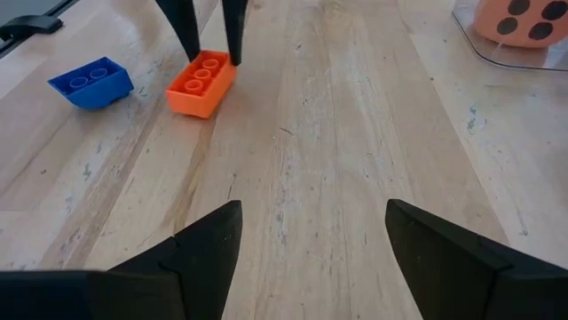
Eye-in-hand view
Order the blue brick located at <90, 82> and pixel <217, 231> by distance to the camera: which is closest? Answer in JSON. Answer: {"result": "pixel <217, 231>"}
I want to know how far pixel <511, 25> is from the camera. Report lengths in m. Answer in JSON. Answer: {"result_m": 0.285}
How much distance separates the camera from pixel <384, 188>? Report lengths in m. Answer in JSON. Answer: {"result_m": 0.187}
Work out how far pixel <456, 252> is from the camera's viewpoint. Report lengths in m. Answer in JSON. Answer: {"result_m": 0.067}
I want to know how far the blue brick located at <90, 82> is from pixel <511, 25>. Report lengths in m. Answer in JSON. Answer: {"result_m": 0.390}
